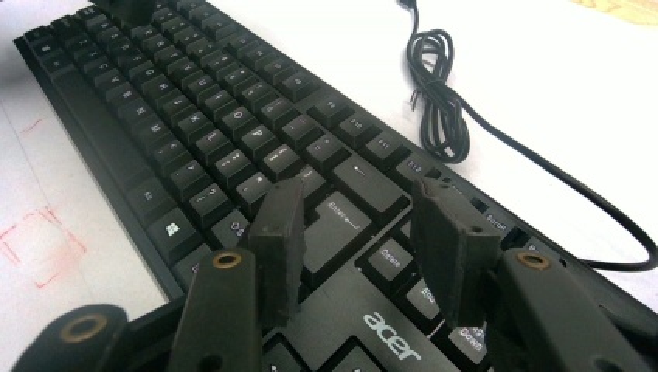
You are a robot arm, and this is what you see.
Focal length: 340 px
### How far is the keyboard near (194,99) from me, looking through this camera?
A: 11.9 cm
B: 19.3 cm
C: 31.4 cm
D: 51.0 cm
B

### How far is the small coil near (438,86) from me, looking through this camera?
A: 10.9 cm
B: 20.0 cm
B

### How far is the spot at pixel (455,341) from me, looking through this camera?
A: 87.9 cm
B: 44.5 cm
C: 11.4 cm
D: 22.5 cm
C

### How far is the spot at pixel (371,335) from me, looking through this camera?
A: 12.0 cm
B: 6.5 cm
A

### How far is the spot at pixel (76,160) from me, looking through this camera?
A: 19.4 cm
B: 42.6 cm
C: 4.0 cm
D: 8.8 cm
A

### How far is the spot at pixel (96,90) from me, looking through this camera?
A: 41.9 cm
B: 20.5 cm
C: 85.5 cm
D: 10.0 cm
B

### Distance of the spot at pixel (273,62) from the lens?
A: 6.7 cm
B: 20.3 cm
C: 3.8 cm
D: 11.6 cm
B

